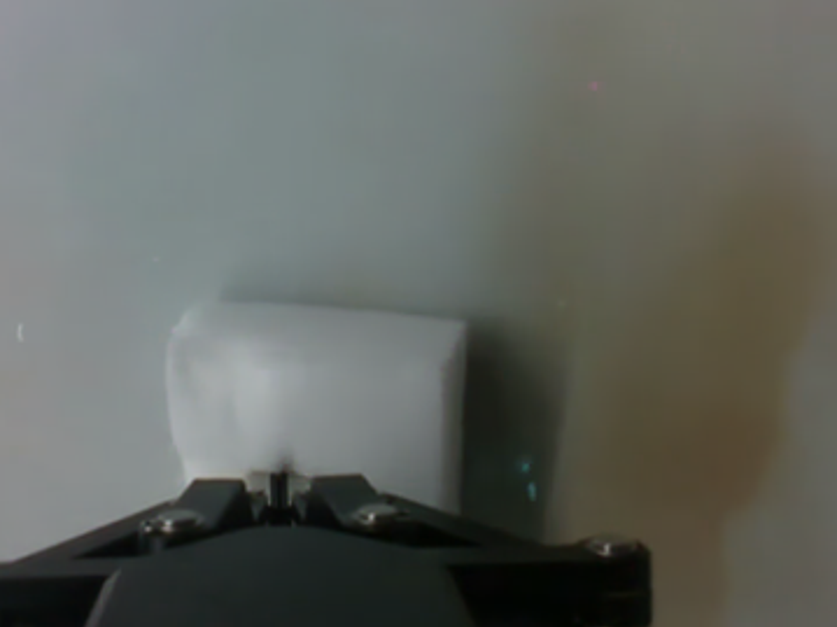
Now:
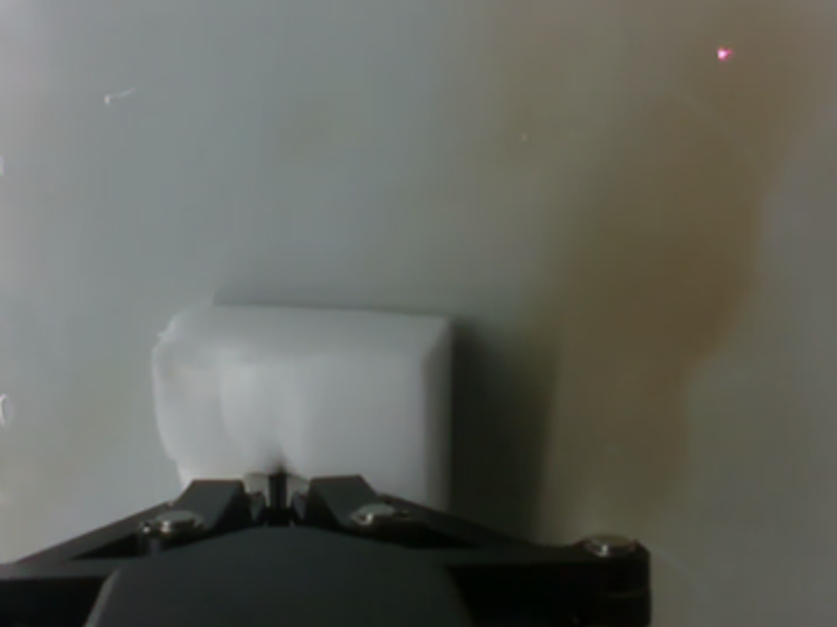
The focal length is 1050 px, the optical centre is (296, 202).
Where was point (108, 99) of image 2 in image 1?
[136, 271]
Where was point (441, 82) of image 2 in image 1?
[476, 258]
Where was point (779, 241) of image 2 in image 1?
[800, 409]
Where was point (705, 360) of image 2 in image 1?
[734, 520]
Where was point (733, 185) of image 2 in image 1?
[756, 357]
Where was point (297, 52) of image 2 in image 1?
[332, 227]
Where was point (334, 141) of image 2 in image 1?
[370, 313]
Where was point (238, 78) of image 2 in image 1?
[273, 251]
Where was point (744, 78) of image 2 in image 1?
[764, 258]
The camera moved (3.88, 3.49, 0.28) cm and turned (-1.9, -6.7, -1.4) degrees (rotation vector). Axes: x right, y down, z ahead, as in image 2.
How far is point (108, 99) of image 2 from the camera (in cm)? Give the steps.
In image 1: (136, 271)
Lens distortion: small
Without the rotation = (136, 271) rotated by (1.9, 6.7, 1.4) degrees = (259, 233)
Shift in x = 259 − 108 = 151 px
Pixels from centre = 259 − 296 = -37 px
Depth = (focal length × move right − pixels from centre × move ahead) ÷ shift = (1050 × 3.88 − (-37) × 0.28) ÷ 151 = (4074 − (-10.36)) ÷ 151 = 4084.36 ÷ 151 = 27.0 cm
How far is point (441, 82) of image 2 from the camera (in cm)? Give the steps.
In image 1: (476, 258)
Lens distortion: small
Without the rotation = (476, 258) rotated by (1.9, 6.7, 1.4) degrees = (604, 230)
Shift in x = 604 − 441 = 163 px
Pixels from centre = 604 − 296 = 308 px
Depth = (focal length × move right − pixels from centre × move ahead) ÷ shift = (1050 × 3.88 − 308 × 0.28) ÷ 163 = (4074 − 86.24) ÷ 163 = 3987.76 ÷ 163 = 24.5 cm
